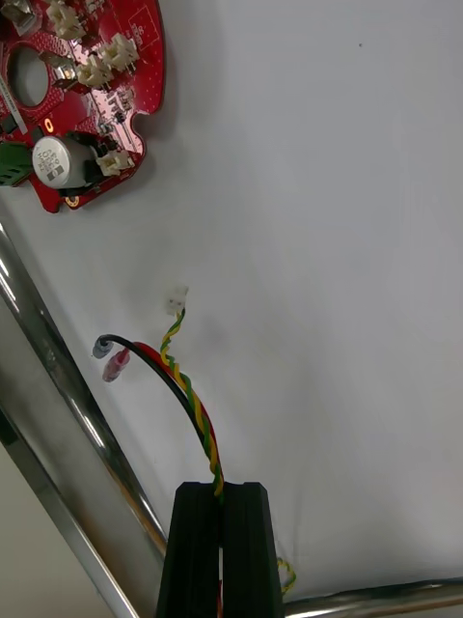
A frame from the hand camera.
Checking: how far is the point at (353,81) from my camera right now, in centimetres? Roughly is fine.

12

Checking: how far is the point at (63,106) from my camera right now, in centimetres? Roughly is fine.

13

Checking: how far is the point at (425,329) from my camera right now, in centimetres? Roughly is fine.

13

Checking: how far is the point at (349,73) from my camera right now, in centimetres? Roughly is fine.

12

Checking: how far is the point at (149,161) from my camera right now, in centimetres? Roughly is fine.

14

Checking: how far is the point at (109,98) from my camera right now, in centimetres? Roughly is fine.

12

